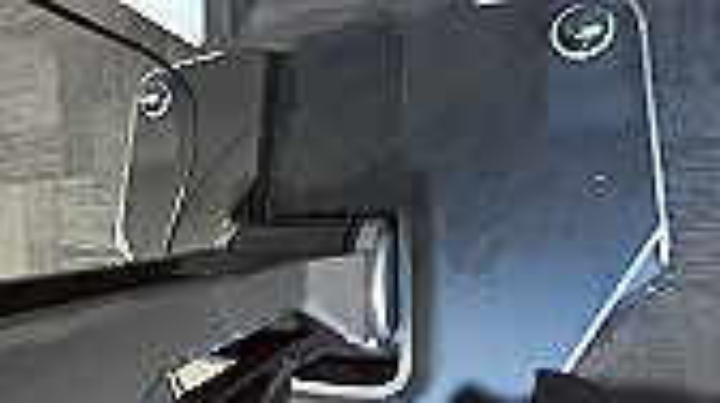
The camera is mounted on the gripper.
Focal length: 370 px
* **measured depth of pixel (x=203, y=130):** 51.3 centimetres
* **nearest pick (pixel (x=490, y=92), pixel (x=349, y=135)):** Pixel (x=490, y=92)
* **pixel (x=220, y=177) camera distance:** 49.1 centimetres
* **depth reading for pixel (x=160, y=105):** 53.4 centimetres
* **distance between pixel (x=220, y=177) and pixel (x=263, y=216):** 7.9 centimetres
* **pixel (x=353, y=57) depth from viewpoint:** 50.3 centimetres
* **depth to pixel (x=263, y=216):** 47.6 centimetres
